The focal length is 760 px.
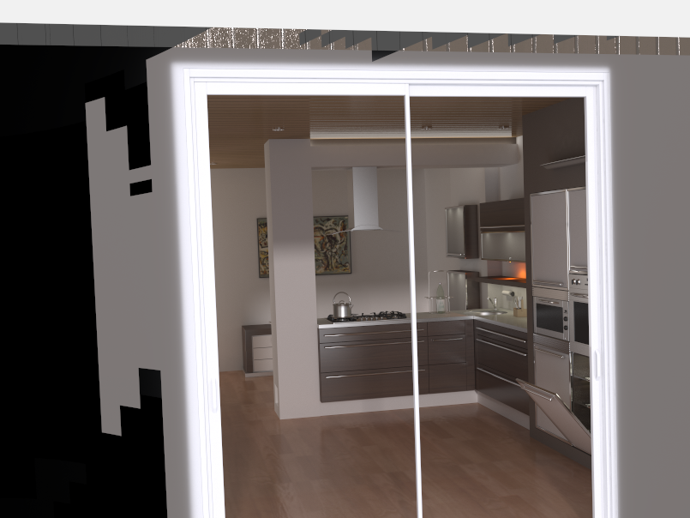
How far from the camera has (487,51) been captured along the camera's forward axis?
4054 mm

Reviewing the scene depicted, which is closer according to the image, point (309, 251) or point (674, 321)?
point (674, 321)

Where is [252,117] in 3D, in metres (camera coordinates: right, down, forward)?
(-0.72, -1.10, 5.94)

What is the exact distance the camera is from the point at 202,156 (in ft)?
12.4

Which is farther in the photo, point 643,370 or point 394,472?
point 394,472

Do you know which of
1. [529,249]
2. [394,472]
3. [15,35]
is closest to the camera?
[15,35]

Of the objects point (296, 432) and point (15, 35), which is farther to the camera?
point (296, 432)

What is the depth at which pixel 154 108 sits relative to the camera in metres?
3.68

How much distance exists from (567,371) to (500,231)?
2.13 metres

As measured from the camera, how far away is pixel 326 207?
409 inches

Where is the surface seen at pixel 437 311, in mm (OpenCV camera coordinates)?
(970, 553, 7977)

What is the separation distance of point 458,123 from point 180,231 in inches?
141

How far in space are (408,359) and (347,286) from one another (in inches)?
121

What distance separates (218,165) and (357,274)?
2.44 meters

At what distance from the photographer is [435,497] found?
503 centimetres

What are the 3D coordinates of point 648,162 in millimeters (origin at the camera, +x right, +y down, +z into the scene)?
(1694, -538, 4278)

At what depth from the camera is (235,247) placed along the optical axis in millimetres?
10127

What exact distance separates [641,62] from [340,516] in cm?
322

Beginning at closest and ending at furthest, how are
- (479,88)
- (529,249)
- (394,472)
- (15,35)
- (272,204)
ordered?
(15,35), (479,88), (394,472), (529,249), (272,204)

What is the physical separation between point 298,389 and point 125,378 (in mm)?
3809

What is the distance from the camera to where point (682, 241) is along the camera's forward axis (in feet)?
14.2

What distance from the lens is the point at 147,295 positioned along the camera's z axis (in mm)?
3693

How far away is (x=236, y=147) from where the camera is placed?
25.8ft
